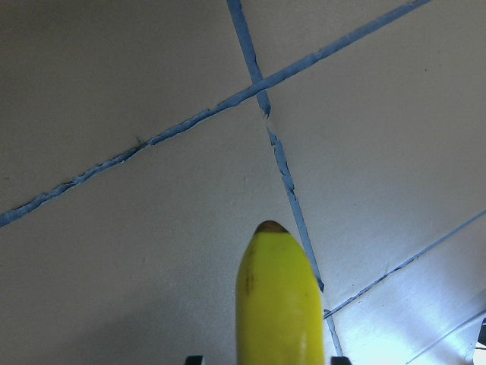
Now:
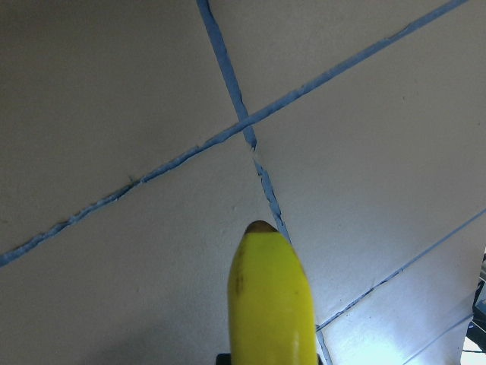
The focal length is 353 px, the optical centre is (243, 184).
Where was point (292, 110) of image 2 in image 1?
[309, 75]
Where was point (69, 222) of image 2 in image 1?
[74, 183]
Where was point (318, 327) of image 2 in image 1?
[329, 312]
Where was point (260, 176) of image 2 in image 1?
[273, 145]
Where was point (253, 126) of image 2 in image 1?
[267, 91]
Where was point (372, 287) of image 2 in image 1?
[386, 274]
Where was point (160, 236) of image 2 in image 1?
[168, 205]
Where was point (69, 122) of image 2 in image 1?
[75, 74]
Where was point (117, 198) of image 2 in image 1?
[124, 160]
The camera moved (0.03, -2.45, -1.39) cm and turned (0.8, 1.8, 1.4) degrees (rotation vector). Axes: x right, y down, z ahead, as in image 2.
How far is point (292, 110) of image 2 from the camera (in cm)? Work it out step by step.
Match in image 1: (309, 75)
Lens distortion: small
Without the rotation = (309, 75) rotated by (-0.8, -1.8, -1.4) degrees = (295, 80)
Disparity in y = 80 − 110 = -30 px
Pixels from centre = 80 − 184 = -104 px
Depth = (focal length × move down − pixels from centre × move ahead) ÷ disparity = (353 × (-2.45) − (-104) × (-1.39)) ÷ (-30) = (-864.85 − 144.56) ÷ (-30) = -1009.41 ÷ (-30) = 33.6 cm
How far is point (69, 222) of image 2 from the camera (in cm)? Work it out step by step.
Match in image 1: (74, 183)
Lens distortion: small
Without the rotation = (74, 183) rotated by (-0.8, -1.8, -1.4) degrees = (60, 192)
Disparity in y = 192 − 222 = -30 px
Pixels from centre = 192 − 184 = 8 px
Depth = (focal length × move down − pixels from centre × move ahead) ÷ disparity = (353 × (-2.45) − 8 × (-1.39)) ÷ (-30) = (-864.85 − (-11.12)) ÷ (-30) = -853.73 ÷ (-30) = 28.5 cm
